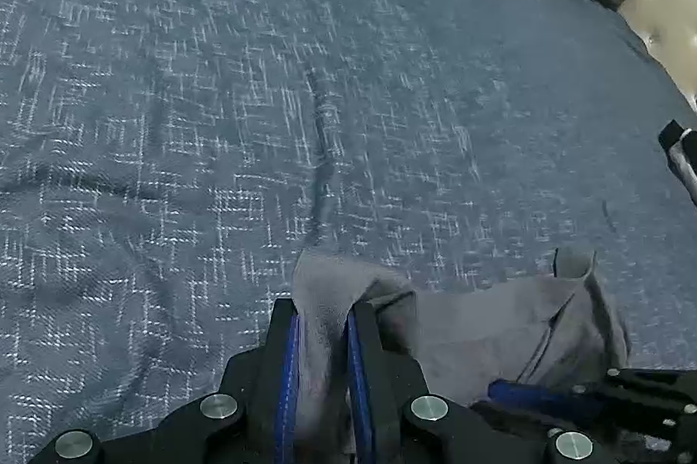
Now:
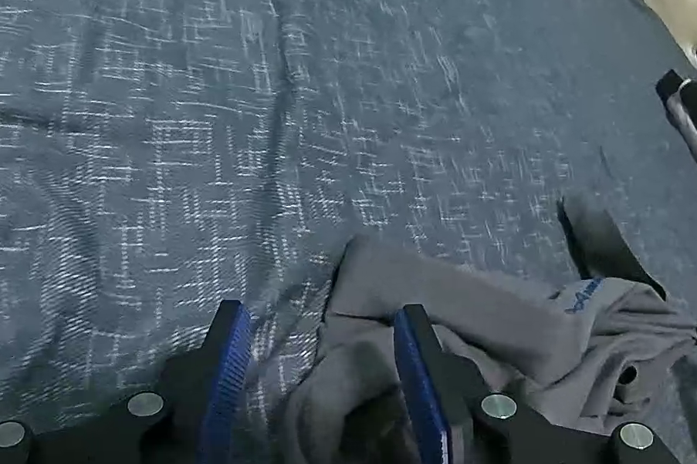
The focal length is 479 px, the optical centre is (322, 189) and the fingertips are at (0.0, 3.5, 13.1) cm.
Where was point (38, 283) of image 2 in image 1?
[125, 328]
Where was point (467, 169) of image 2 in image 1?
[479, 230]
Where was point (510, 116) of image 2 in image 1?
[518, 177]
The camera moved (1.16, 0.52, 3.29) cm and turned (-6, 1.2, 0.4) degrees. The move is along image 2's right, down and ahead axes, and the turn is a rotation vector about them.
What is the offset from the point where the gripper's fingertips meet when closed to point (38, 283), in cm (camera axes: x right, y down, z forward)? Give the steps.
Same point in image 1: (125, 328)
Lens distortion: too large to triangulate
Estimated depth ~ 12.3 cm
Right of the camera ~ -8.5 cm
Down from the camera ~ 2.8 cm
Offset = (right, down, depth) - fingertips = (-8.5, 2.8, 12.3) - (0.0, 3.5, 13.1) = (-8.5, -0.7, -0.8) cm
Between the fingers? no
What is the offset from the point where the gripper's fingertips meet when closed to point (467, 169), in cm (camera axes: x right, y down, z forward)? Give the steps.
Same point in image 1: (479, 230)
Lens distortion: too large to triangulate
Estimated depth ~ 25.2 cm
Right of the camera ~ 7.9 cm
Down from the camera ~ -1.0 cm
Offset = (right, down, depth) - fingertips = (7.9, -1.0, 25.2) - (0.0, 3.5, 13.1) = (7.9, -4.5, 12.1) cm
Between the fingers? no
